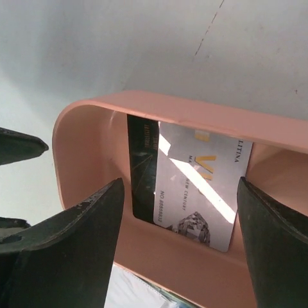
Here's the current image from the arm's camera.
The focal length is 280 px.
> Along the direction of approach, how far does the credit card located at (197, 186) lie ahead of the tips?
0.9 cm
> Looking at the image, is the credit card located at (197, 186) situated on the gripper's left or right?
right
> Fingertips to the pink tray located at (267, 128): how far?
5.9 cm
